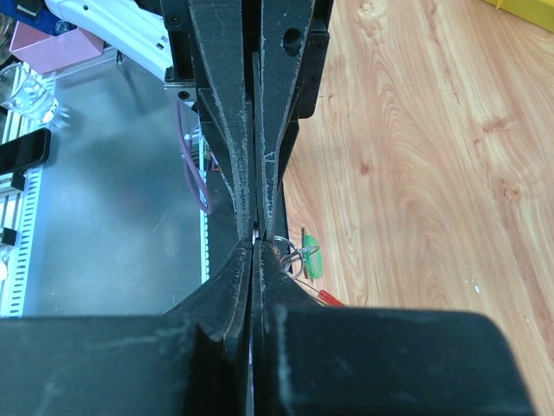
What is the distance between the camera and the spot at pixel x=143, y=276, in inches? In this image, the depth of the spot at pixel x=143, y=276 is roughly 21.8 in.
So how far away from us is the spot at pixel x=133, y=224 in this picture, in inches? The depth of the spot at pixel x=133, y=224 is 23.1 in.
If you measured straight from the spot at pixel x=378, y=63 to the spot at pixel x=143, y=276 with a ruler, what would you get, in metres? Between the spot at pixel x=378, y=63 and the spot at pixel x=143, y=276, the distance is 0.477 m.
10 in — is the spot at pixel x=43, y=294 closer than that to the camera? No
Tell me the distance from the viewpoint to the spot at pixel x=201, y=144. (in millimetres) The spot at pixel x=201, y=144 is at a depth of 599 mm.
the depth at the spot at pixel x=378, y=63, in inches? Relative to the camera, the spot at pixel x=378, y=63 sits at a depth of 22.1 in.
